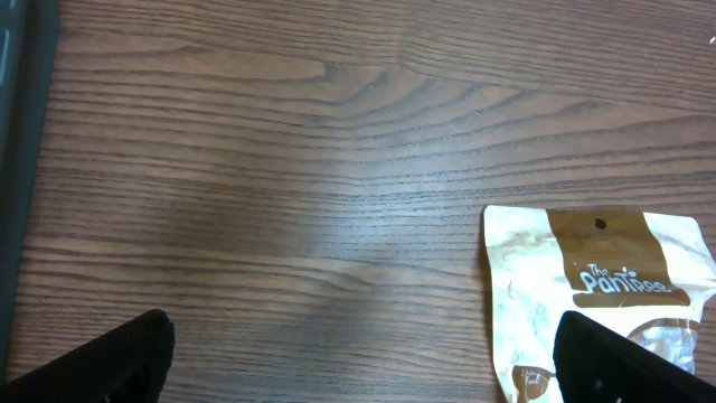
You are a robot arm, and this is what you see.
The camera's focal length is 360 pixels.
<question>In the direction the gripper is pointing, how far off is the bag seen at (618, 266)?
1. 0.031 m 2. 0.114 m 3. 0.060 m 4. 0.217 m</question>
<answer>2.</answer>
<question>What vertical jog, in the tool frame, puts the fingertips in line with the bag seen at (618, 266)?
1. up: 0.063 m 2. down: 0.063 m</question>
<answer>2.</answer>
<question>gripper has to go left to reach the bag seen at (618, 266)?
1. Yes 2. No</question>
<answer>2.</answer>
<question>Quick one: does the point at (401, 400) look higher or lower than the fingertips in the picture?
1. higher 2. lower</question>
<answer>2.</answer>
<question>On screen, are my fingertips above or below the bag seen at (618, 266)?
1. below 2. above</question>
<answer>1.</answer>
